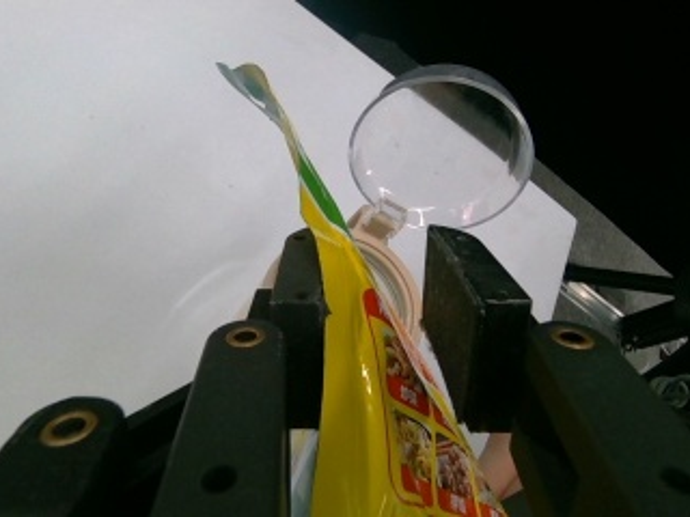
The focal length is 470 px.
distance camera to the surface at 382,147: 0.214 metres
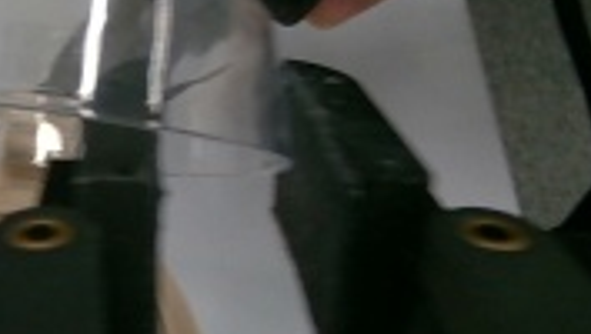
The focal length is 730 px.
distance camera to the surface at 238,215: 0.260 metres
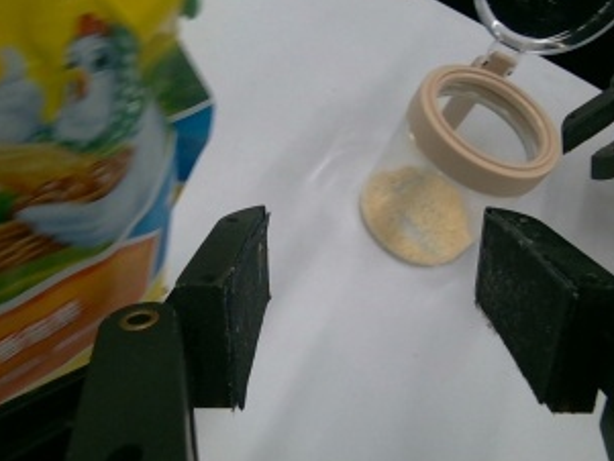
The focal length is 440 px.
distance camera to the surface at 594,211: 0.350 metres
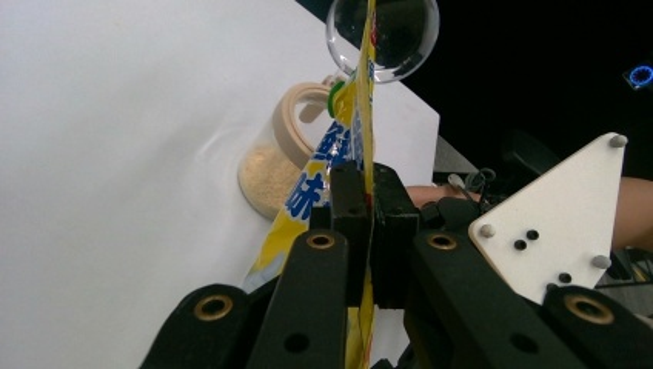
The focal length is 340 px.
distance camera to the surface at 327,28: 0.238 metres
